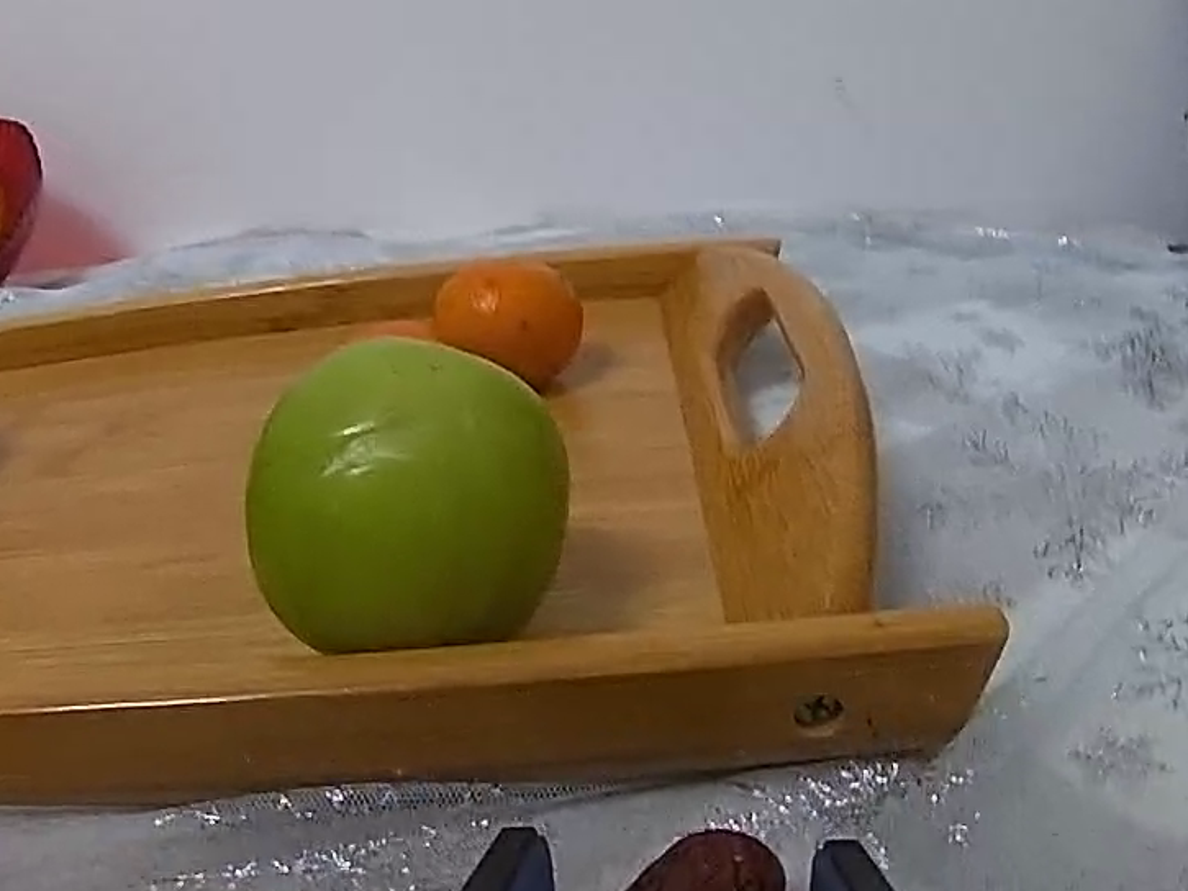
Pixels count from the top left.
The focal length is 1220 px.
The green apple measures 2.2in across.
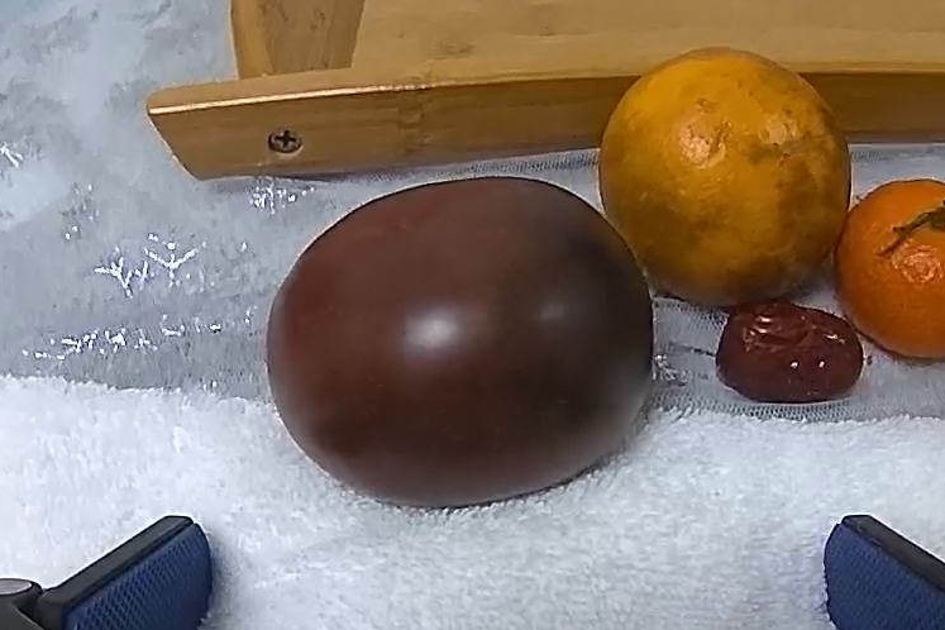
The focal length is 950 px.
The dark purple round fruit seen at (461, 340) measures 2.5in across.
